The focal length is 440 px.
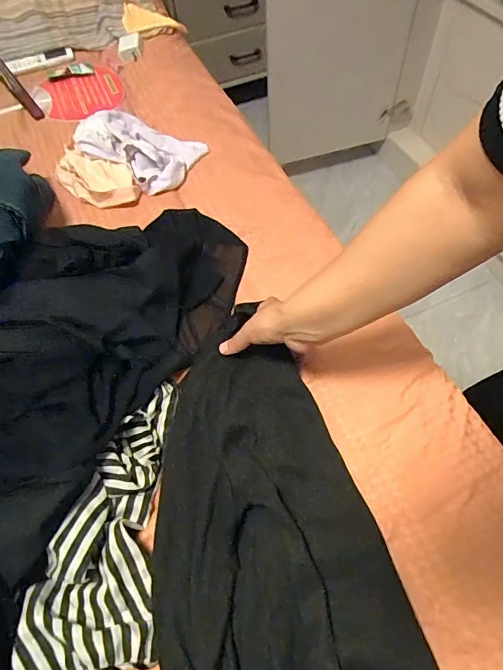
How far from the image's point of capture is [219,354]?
0.559 m

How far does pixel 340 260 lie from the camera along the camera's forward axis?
1.369 feet

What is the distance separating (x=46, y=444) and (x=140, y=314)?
199 millimetres

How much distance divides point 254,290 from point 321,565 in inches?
14.74

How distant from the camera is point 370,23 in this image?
1134 millimetres

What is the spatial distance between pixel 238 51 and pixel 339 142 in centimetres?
60.2

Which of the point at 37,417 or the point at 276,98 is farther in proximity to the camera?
the point at 276,98

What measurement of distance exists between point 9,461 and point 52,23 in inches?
47.51

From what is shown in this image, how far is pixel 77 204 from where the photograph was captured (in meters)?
0.799

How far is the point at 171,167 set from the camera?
79.8cm

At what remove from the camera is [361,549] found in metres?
0.445

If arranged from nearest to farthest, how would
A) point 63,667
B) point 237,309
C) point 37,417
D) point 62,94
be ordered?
point 63,667
point 37,417
point 237,309
point 62,94

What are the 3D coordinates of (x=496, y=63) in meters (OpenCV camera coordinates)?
(0.766, -0.848, 1.371)

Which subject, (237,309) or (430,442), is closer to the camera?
(430,442)

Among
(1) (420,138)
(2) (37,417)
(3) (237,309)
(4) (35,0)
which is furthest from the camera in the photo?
(1) (420,138)

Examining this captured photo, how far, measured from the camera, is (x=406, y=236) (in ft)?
1.209

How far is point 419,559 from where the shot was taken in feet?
1.513

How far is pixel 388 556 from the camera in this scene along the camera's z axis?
1.458 ft

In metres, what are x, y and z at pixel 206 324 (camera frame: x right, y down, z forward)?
(-0.064, -0.016, 0.633)

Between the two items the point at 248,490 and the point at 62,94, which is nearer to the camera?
the point at 248,490

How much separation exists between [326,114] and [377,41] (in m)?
0.229

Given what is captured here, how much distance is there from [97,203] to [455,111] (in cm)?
127.0

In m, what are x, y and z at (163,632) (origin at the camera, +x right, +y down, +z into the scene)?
(-0.087, 0.294, 0.434)
